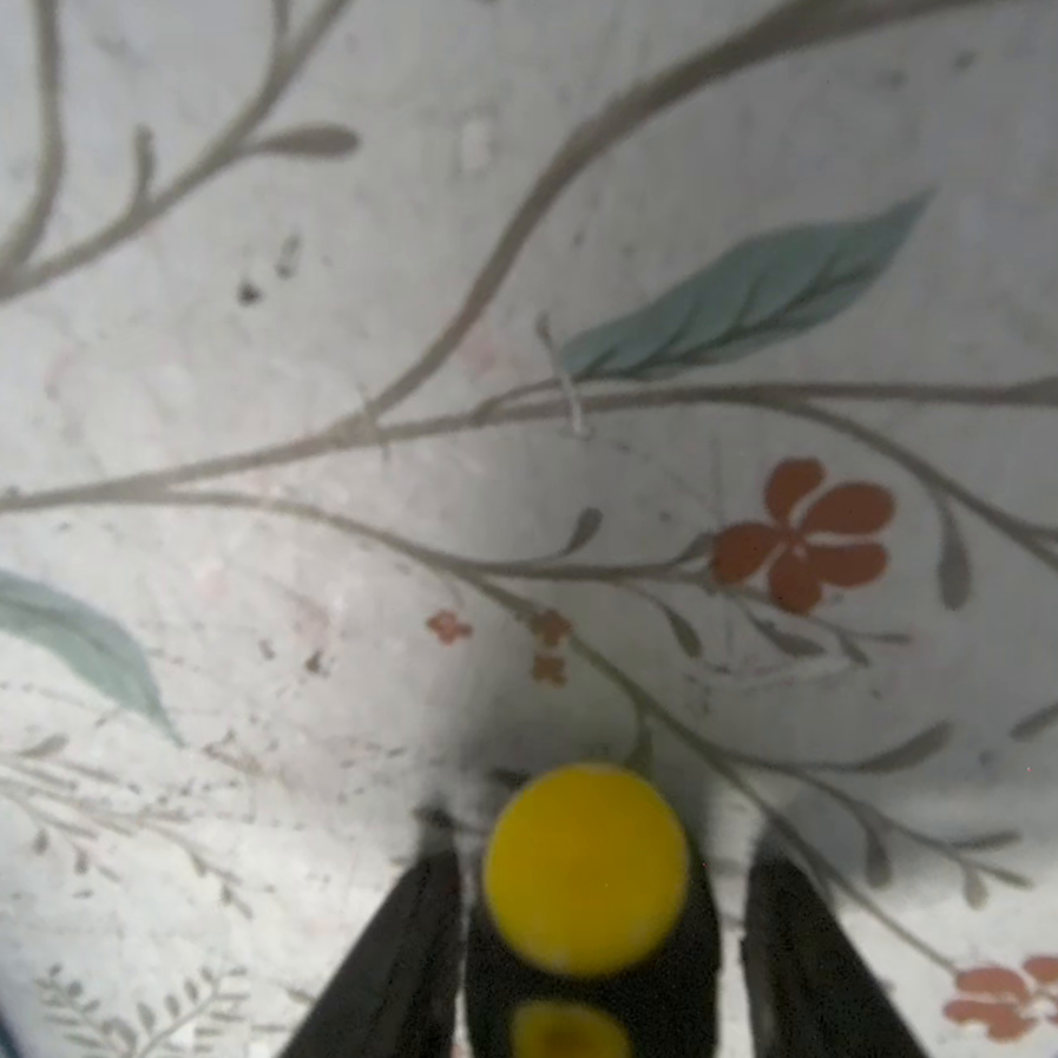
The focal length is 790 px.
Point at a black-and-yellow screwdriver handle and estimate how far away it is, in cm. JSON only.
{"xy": [585, 866], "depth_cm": 7.6}
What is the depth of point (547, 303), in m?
0.064
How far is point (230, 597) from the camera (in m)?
0.079
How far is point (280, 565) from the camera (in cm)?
7.7
